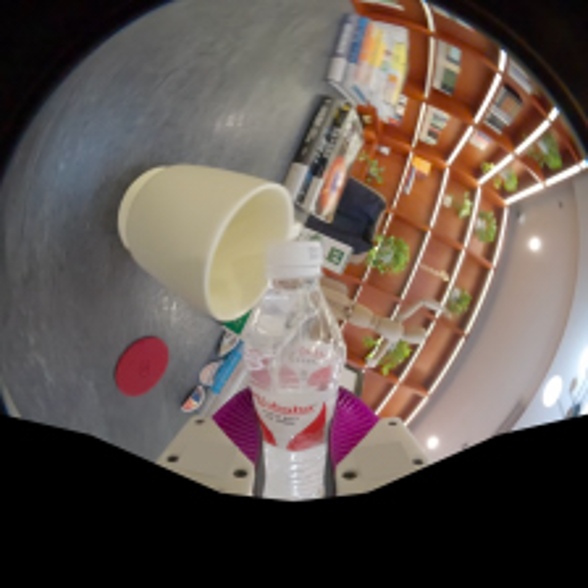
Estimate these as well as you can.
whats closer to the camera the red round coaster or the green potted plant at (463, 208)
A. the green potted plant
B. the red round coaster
B.
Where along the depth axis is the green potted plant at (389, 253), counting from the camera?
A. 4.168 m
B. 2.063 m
B.
